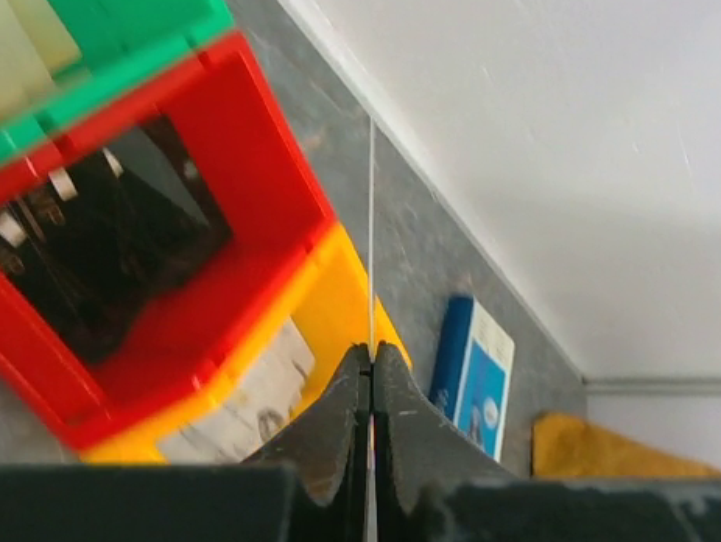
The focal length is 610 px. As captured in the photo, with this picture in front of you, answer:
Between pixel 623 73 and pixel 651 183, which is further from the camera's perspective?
pixel 651 183

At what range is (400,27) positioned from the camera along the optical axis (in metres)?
0.499

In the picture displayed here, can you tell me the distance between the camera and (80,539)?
0.031 metres

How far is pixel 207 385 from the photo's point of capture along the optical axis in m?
0.277

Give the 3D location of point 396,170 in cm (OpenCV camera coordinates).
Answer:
(3.4, -9.5, 58.1)

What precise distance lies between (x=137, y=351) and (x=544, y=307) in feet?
2.217

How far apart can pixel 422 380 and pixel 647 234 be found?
0.320m

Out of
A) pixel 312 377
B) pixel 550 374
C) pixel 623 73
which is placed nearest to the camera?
pixel 312 377

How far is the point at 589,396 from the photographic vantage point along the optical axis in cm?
106.5

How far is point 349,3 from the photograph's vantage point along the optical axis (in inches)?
19.22

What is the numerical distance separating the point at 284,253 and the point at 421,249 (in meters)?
0.283

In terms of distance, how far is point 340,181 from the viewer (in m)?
0.508

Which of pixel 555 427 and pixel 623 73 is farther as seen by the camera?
pixel 555 427

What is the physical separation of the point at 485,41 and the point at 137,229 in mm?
321

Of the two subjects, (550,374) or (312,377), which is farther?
(550,374)

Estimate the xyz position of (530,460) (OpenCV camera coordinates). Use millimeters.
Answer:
(223, 249, 791)

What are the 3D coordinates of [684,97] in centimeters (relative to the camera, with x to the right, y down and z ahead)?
(27.4, -14.7, 50.5)

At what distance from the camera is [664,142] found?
555mm

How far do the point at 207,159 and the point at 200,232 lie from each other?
43 millimetres

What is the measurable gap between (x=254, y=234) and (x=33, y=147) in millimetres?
164

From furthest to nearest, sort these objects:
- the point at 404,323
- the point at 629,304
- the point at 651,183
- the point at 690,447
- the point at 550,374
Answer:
the point at 690,447
the point at 550,374
the point at 629,304
the point at 651,183
the point at 404,323

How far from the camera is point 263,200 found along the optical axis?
36.3 centimetres

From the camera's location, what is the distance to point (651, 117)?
533mm
